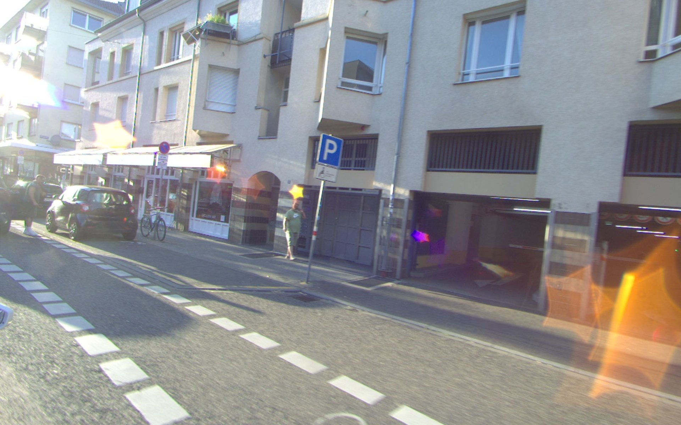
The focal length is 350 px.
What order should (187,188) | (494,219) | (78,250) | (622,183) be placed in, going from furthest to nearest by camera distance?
(494,219)
(187,188)
(78,250)
(622,183)

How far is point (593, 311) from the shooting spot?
7515 millimetres

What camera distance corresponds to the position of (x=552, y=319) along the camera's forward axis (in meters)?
6.69

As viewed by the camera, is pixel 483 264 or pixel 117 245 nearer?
pixel 117 245

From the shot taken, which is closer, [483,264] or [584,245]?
[584,245]

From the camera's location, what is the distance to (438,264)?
39.8ft

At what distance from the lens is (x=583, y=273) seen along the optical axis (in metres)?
6.85

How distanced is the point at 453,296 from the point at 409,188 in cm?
286

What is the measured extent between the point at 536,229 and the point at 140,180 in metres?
21.4

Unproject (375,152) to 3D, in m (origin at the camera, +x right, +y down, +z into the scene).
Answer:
(1.09, -2.17, 11.36)

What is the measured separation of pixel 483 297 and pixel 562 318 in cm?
162

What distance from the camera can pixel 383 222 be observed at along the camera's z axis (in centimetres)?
948

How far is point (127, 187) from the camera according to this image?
1828 cm

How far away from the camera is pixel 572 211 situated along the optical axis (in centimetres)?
703

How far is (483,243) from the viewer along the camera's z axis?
658 inches

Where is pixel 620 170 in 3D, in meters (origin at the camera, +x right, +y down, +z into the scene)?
(5.27, -0.93, 6.61)

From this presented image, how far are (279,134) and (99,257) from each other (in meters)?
6.40

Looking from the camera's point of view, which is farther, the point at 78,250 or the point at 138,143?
the point at 138,143

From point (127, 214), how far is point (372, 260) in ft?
25.5

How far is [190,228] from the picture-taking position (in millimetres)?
15428

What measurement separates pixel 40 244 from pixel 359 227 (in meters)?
8.65

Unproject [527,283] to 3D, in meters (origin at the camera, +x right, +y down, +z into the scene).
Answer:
(5.85, 1.87, 11.01)

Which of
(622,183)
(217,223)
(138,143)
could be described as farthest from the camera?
(138,143)
